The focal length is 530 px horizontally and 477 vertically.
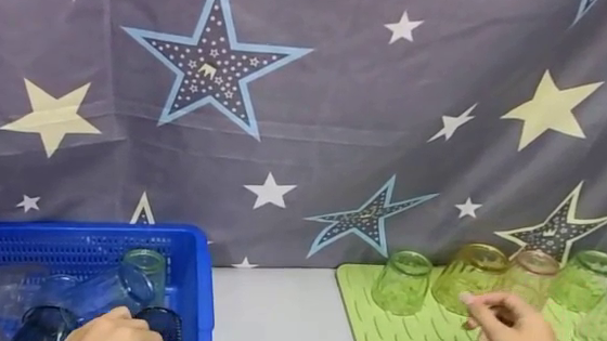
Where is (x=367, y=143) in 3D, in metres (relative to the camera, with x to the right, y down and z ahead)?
(0.072, -0.033, 0.653)

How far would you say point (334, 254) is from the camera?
2.743 ft

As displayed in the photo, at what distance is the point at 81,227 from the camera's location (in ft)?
2.27

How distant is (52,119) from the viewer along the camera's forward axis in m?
0.58

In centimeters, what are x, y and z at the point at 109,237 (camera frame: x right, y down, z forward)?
(-27.0, 10.3, 69.9)

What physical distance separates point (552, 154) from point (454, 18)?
0.987 feet

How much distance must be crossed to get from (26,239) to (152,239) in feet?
0.58

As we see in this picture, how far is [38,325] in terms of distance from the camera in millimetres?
570

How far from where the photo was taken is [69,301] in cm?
58.7

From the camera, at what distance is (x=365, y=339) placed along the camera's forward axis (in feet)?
2.32

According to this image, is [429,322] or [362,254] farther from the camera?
[362,254]

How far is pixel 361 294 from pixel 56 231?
1.476ft

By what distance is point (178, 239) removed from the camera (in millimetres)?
711

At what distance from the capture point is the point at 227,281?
2.548ft

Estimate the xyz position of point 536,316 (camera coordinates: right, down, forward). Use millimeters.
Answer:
(242, 173, 587)

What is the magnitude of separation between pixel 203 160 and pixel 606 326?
59.4 centimetres

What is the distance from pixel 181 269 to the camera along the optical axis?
714 millimetres

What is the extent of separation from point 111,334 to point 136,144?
0.958ft

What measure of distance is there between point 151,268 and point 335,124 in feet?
1.02
